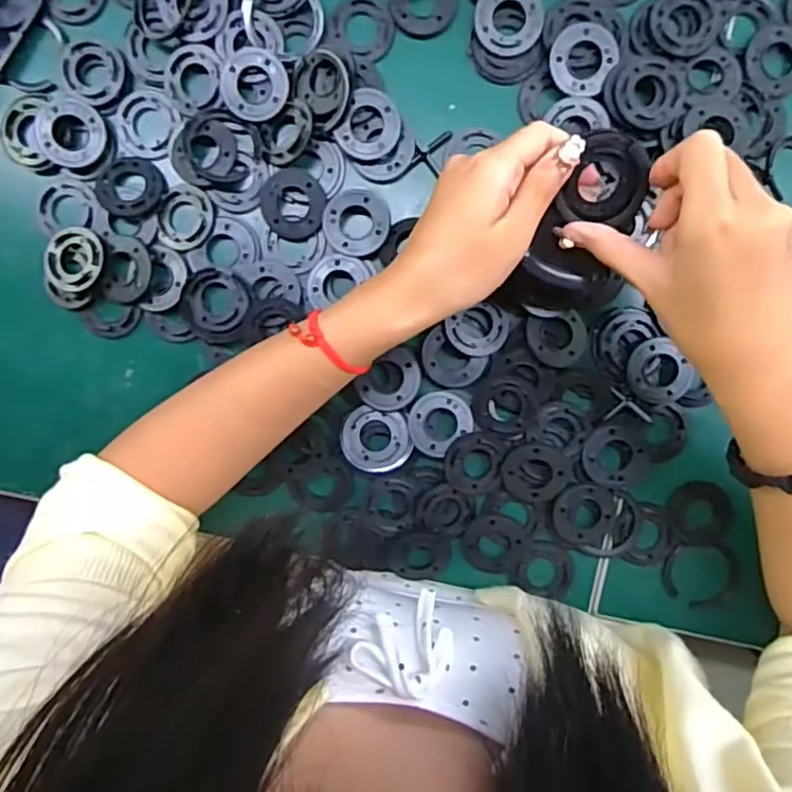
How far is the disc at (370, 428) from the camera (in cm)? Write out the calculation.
Endpoints: (339, 442), (412, 442)
Physical size ≈ 5.0 cm
Size in pixels = 412 - 339 = 73 px
Focal length ≈ 640 px
Depth = focal length · physical size / size in pixels = 640 · 5.0 / 73 = 43.8 cm
